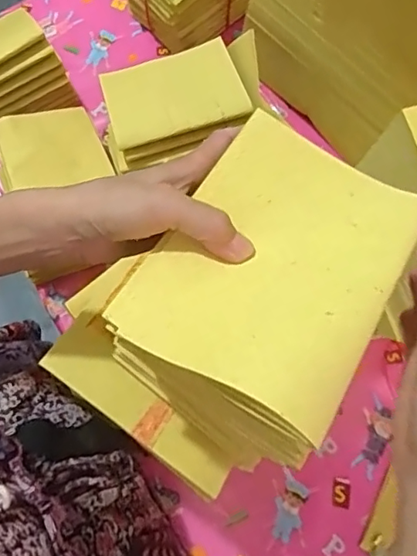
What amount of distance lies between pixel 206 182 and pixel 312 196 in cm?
6.4

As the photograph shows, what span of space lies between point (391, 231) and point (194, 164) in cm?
11.8

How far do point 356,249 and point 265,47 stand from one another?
1.268 ft

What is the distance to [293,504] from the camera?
0.630 metres

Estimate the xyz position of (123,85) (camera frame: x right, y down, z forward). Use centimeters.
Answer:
(-10.2, -23.4, 63.2)

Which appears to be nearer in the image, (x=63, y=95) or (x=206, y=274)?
(x=206, y=274)

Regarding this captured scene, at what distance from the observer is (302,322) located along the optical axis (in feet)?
0.924

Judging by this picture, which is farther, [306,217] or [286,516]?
[286,516]

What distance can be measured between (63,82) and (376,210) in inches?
18.92

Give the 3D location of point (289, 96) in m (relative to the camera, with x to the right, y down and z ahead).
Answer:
(0.094, -0.210, 0.615)

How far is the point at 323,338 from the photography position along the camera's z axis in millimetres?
278

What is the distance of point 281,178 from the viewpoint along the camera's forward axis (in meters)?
0.328

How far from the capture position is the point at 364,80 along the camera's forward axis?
1.822 ft

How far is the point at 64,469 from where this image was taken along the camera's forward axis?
41.9 centimetres

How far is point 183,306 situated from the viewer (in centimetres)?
29.1

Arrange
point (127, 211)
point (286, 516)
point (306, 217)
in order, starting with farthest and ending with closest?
1. point (286, 516)
2. point (306, 217)
3. point (127, 211)

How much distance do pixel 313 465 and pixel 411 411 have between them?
14.08 inches

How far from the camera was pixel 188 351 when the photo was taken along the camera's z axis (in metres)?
0.274

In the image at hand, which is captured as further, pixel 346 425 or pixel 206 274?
pixel 346 425

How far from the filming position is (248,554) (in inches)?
24.28

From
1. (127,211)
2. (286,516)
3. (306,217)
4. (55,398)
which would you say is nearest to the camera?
(127,211)

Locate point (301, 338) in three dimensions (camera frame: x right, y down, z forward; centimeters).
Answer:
(4.4, 2.7, 27.7)
